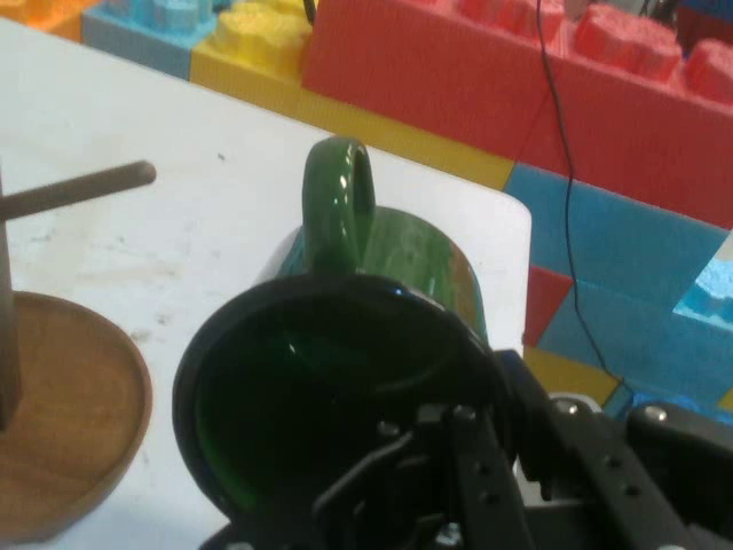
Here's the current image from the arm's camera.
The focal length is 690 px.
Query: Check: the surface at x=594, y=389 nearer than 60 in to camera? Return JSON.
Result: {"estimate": true}
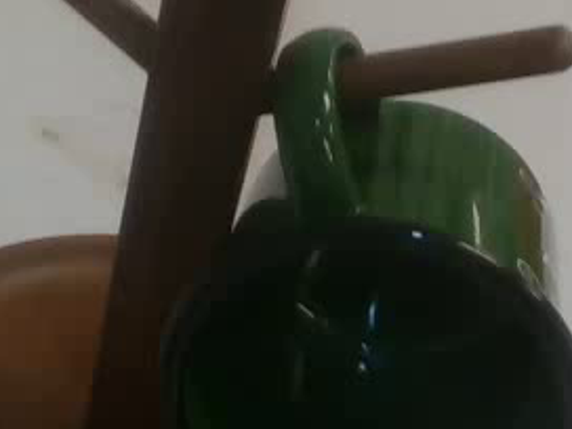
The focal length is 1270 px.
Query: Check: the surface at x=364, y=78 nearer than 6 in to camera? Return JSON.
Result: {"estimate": false}
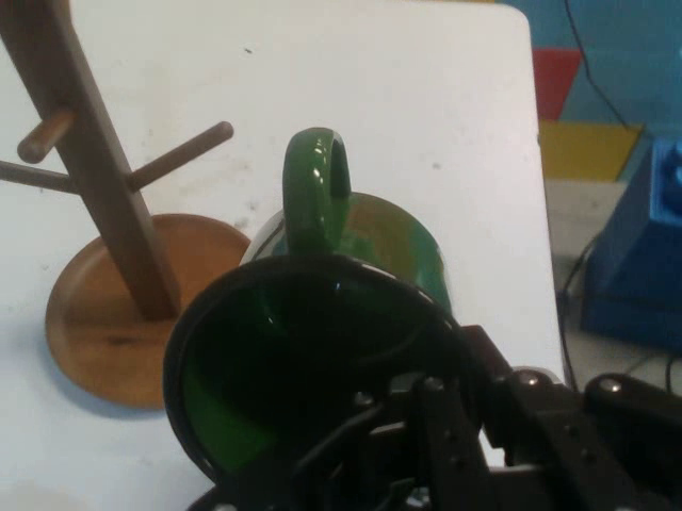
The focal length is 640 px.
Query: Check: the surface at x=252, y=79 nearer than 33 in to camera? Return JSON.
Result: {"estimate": true}
